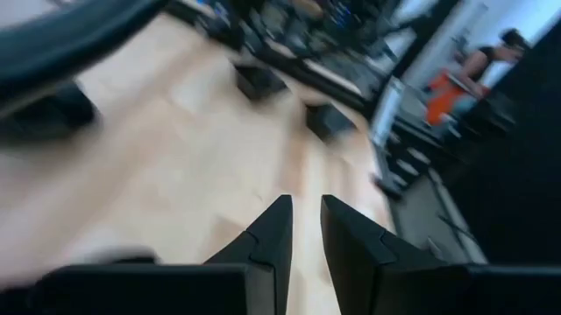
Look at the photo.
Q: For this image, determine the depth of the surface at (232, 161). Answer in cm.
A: about 35.0 cm
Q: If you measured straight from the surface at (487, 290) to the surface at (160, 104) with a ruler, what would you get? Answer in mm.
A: about 392 mm
